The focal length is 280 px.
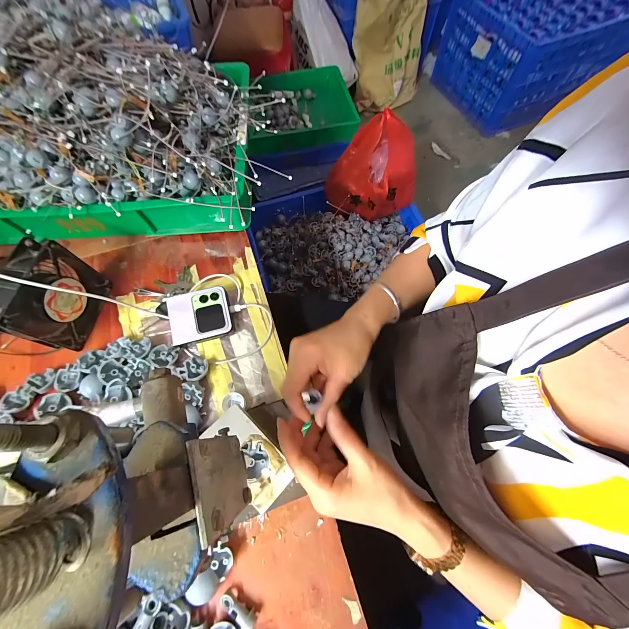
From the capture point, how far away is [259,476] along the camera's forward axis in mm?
308

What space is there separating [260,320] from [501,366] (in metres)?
0.319

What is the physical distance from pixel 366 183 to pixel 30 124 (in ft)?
2.460

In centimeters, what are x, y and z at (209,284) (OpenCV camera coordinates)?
(-17.5, -5.1, 46.1)

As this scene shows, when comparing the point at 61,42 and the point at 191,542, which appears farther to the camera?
the point at 61,42

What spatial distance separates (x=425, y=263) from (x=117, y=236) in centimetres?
53.9

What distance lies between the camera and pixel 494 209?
0.255 meters

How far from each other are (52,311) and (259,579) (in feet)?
1.411

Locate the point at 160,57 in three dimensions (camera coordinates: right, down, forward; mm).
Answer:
(-258, -432, 464)

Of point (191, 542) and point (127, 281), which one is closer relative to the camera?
point (191, 542)

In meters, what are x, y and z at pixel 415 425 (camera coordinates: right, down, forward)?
(0.097, 0.106, 0.265)

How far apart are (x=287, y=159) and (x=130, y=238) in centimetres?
82.8

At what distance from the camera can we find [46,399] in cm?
38.1

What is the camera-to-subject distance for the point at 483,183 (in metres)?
0.297

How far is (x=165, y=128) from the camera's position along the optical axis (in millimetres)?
478

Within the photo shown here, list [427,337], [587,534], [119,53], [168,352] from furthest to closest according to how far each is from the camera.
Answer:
[119,53] > [168,352] > [427,337] > [587,534]

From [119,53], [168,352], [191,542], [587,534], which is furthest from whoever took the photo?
[119,53]

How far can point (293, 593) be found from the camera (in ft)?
1.017

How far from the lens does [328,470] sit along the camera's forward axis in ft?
0.912

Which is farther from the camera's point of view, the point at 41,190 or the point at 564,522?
the point at 41,190

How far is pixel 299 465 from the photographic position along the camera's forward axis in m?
0.248

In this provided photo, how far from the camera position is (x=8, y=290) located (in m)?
0.340

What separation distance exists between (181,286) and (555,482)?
1.608 ft
